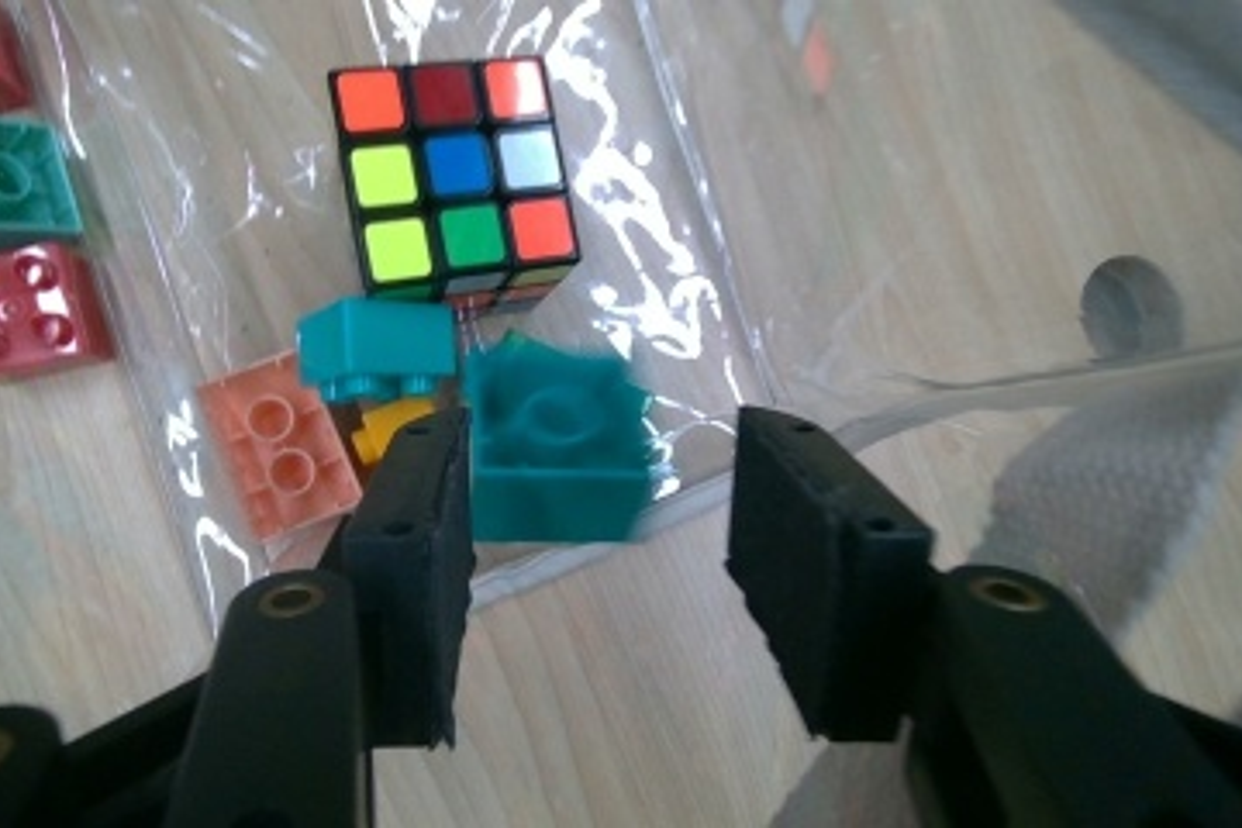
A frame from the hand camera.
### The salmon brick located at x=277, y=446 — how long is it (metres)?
0.047 m.

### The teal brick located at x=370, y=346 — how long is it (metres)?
0.042 m.

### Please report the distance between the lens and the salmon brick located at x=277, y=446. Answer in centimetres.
20.9 cm, roughly.

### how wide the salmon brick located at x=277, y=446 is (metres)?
The salmon brick located at x=277, y=446: about 0.030 m.

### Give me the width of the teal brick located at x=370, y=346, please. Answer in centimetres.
I'd say 2.6 cm.

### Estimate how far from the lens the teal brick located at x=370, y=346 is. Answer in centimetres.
The depth is 18.9 cm.

